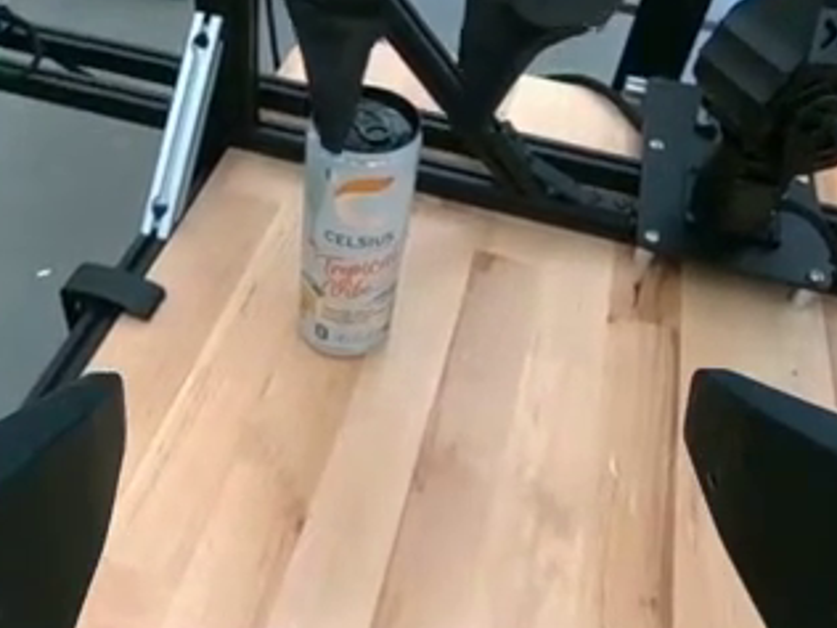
How wide do my fingers need to spread to hold the can, in centimeters?
My estimate is 5.5 cm.

Find the depth of the can. Answer in centimeters.
Around 41.4 cm.

